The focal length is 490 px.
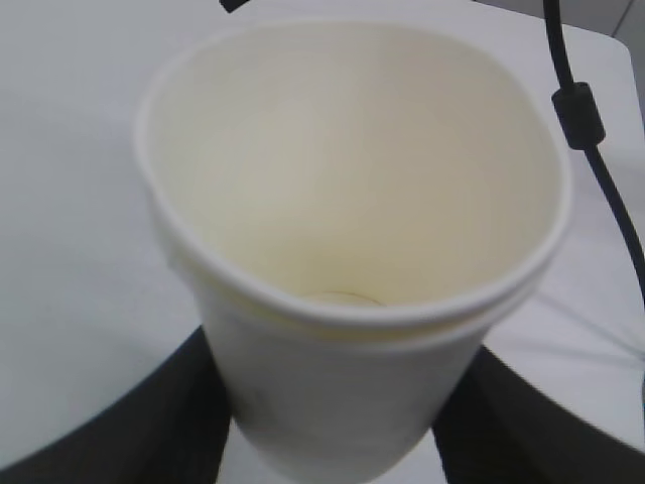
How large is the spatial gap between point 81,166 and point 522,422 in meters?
0.30

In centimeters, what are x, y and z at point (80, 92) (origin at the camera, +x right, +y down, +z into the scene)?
(-17.2, -9.5, 35.5)

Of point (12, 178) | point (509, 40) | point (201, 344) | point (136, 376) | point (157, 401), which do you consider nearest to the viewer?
point (157, 401)

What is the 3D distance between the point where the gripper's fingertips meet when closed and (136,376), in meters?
0.13

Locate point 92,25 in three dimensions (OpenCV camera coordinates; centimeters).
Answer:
(-19.4, -16.8, 42.1)

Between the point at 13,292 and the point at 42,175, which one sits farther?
the point at 42,175

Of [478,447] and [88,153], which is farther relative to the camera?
[88,153]

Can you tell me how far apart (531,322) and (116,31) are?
1.270ft

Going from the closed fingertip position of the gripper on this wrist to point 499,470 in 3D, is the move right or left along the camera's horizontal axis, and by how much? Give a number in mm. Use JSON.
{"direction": "right", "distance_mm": 24}

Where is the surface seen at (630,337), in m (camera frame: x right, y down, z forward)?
(0.163, 0.059, 0.264)

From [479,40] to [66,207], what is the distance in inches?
15.62

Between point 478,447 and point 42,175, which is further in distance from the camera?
point 42,175

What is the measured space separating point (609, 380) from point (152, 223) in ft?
0.82

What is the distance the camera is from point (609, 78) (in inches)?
18.29

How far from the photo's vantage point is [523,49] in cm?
48.1

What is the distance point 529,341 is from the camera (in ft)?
0.84

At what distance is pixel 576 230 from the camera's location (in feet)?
1.04

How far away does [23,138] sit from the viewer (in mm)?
315

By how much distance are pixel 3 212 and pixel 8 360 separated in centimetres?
9.5

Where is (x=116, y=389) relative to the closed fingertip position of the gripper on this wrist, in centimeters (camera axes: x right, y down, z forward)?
(-9.0, 3.8, 9.2)

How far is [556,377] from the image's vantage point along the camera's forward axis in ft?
0.80

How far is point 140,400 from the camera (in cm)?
8.3

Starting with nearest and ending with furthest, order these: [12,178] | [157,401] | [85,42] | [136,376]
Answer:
[157,401], [136,376], [12,178], [85,42]

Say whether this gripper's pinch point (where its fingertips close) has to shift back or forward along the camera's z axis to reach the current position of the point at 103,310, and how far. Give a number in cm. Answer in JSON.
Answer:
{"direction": "forward", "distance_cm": 11.8}

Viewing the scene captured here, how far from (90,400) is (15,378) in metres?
0.03

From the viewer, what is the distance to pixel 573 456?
66mm

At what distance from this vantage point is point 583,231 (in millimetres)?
316
